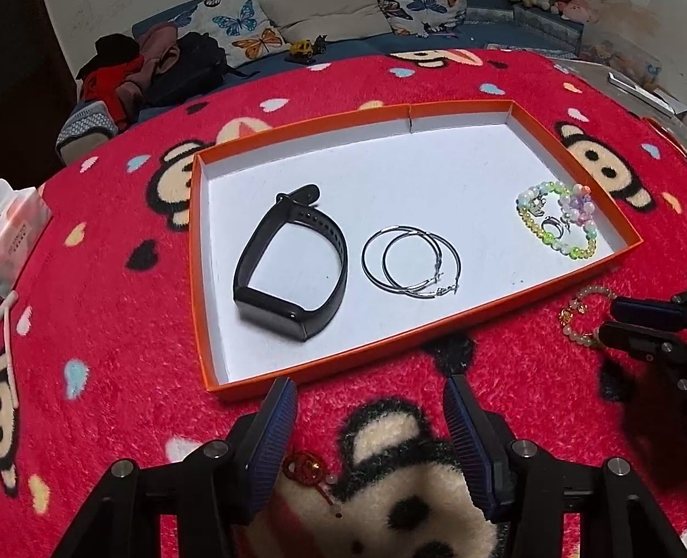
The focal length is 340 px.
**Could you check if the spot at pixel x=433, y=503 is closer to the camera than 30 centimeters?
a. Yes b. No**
a

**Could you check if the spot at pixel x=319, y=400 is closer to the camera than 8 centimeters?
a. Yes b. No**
b

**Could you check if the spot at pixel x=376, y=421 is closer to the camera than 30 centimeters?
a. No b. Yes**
b

